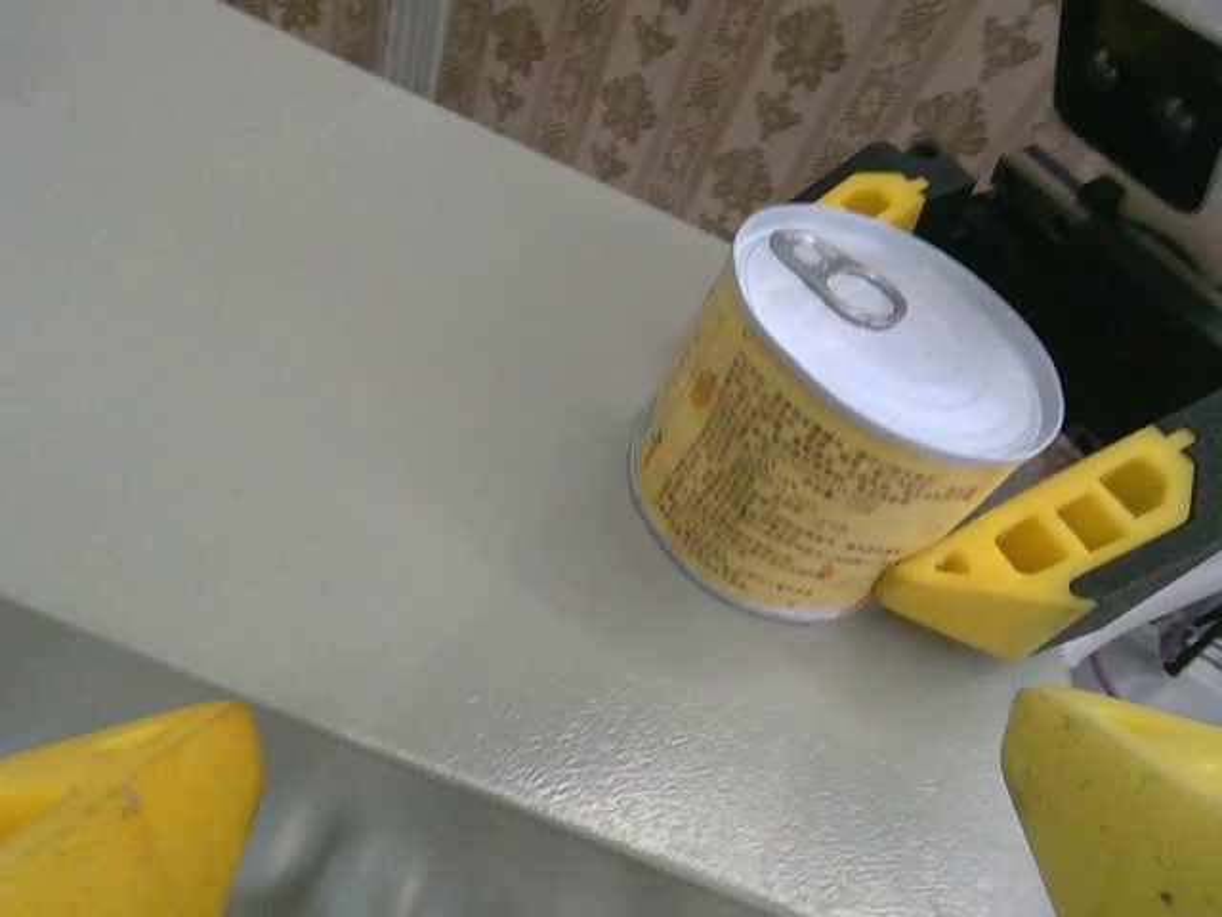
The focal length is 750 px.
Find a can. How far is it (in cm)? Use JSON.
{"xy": [854, 390], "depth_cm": 13.2}
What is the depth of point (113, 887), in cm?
7.0
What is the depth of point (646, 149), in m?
0.776
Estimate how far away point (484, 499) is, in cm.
16.7
